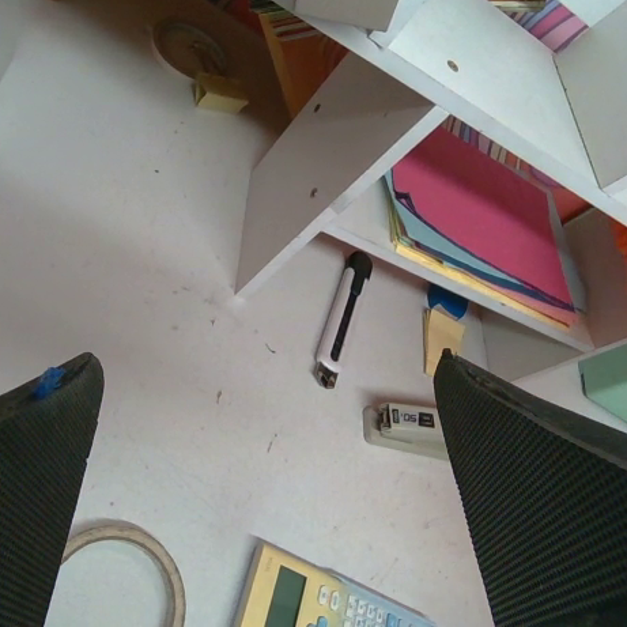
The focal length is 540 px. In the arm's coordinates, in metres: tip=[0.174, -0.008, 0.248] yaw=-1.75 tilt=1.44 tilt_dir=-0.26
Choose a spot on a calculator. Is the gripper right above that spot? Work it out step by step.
Calculator: at (290, 592)
Spot straight below the gripper: (71, 505)
Offset right in the picture ≈ 0.149 m
Offset up in the picture ≈ -0.045 m
Picture right, in the arm's axes = (cos(yaw), sin(yaw)) = (cos(-1.75), sin(-1.75)) = (-0.178, -0.984)
Picture up, in the arm's axes = (-sin(yaw), cos(yaw)) = (0.984, -0.178)
Move = offset right × picture right + offset up × picture up = 0.149 × (-0.178, -0.984) + (-0.045) × (0.984, -0.178) = (-0.071, -0.139) m
Goal = tip + move = (0.174, -0.008) + (-0.071, -0.139) = (0.103, -0.147) m
Distance to move = √((-0.071)² + (-0.139)²) = 0.156 m
Lined up (within 0.02 m)? 0.156 ≥ 0.02, so no
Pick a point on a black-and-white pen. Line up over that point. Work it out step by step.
Black-and-white pen: at (359, 265)
Spot straight below the gripper: (71, 505)
Offset right in the picture ≈ 0.236 m
Offset up in the picture ≈ 0.251 m
Picture right, in the arm's axes = (cos(yaw), sin(yaw)) = (cos(-1.75), sin(-1.75)) = (-0.178, -0.984)
Picture up, in the arm's axes = (-sin(yaw), cos(yaw)) = (0.984, -0.178)
Move = offset right × picture right + offset up × picture up = 0.236 × (-0.178, -0.984) + 0.251 × (0.984, -0.178) = (0.205, -0.277) m
Goal = tip + move = (0.174, -0.008) + (0.205, -0.277) = (0.379, -0.285) m
Distance to move = √(0.205² + (-0.277)²) = 0.345 m
Already lined up (within 0.02 m)? 0.345 ≥ 0.02, so no
